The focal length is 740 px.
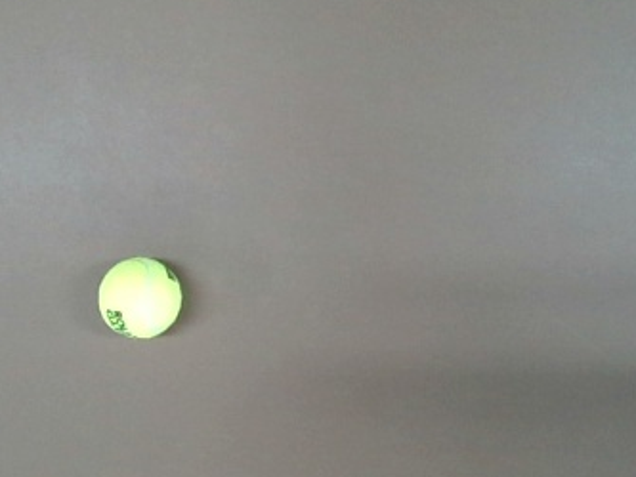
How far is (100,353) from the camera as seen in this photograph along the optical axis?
0.64 metres

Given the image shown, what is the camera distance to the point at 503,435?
668mm

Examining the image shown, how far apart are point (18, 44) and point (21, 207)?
14.0cm

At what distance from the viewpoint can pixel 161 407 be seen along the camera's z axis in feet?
2.12

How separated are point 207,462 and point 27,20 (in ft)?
1.37

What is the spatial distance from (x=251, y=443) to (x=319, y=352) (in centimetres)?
10.3

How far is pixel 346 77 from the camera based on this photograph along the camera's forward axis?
2.105 ft

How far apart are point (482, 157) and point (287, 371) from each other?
25.1cm

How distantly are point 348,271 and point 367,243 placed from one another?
1.17 inches

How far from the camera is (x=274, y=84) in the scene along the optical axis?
637mm

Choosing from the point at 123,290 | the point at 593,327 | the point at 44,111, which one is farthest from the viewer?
the point at 593,327

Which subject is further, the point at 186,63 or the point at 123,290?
the point at 186,63

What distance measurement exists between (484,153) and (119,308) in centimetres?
33.5

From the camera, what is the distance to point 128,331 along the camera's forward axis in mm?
590

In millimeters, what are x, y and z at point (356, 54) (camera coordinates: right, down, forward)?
(31, -157, 641)

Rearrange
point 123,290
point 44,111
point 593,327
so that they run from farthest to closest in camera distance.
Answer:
point 593,327 > point 44,111 > point 123,290

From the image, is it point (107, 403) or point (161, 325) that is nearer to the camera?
point (161, 325)

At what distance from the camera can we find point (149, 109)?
63.1 centimetres

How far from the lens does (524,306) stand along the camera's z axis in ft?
2.18

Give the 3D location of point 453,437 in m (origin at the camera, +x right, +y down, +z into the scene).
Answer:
(0.119, 0.177, 0.665)

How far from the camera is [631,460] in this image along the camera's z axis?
678 mm

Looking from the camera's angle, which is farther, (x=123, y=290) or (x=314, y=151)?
(x=314, y=151)

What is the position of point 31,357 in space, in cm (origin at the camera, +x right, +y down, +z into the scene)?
(-25.4, 10.6, 63.4)
